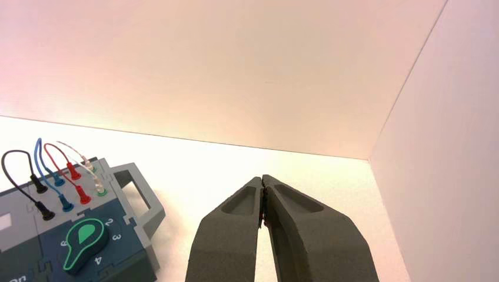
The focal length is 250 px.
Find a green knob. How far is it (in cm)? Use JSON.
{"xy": [87, 236], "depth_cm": 30.5}
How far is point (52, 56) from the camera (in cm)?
51.2
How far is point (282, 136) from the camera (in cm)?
57.6
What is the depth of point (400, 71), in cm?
46.0
